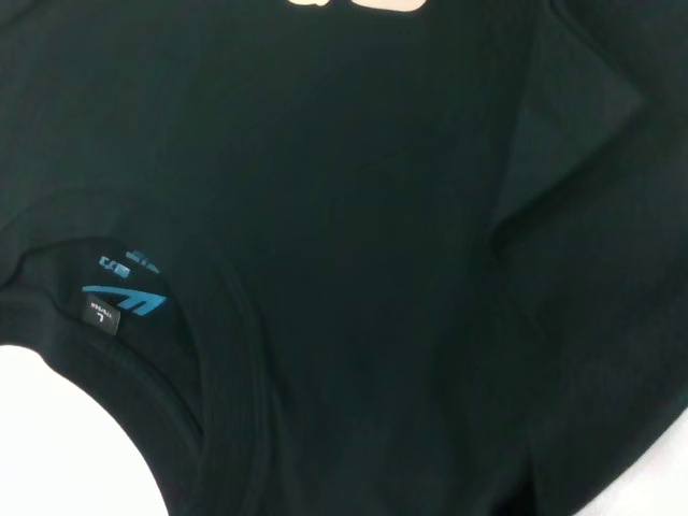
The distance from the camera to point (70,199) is 296 millimetres.
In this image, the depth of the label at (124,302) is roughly 272 millimetres.
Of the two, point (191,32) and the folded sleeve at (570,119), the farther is point (191,32).
